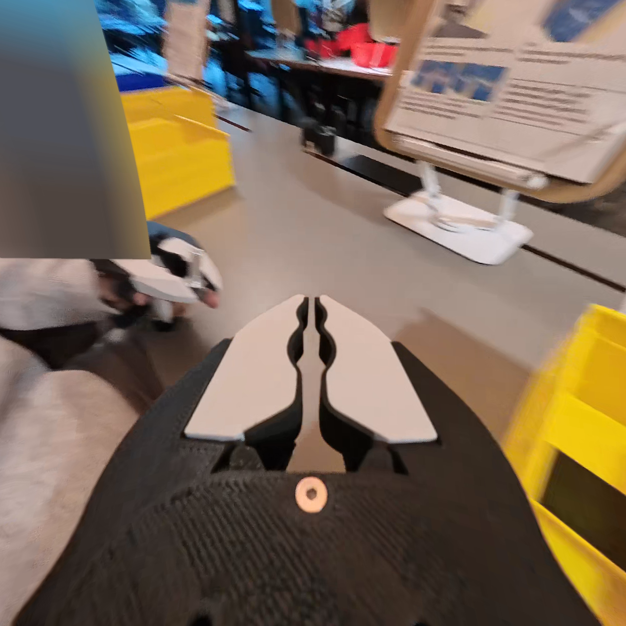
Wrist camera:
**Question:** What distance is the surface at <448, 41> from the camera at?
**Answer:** 35.7 centimeters.

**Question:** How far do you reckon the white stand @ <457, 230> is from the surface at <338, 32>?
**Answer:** 283.1 centimeters.

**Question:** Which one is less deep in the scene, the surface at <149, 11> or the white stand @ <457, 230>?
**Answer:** The white stand @ <457, 230>.

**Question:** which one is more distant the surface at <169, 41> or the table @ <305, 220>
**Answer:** The surface at <169, 41>.

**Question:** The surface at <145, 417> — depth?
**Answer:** 6.8 centimeters.

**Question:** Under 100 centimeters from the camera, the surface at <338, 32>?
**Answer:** Nope.

